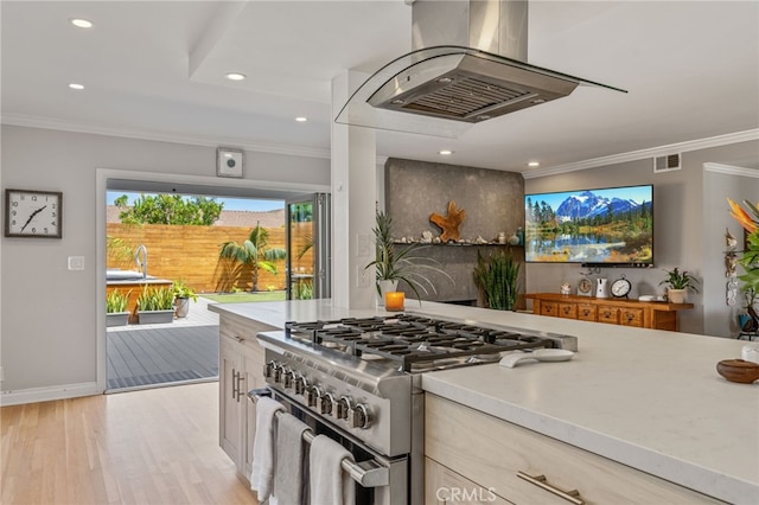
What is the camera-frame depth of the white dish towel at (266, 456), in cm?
171.6
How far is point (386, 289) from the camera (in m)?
2.935
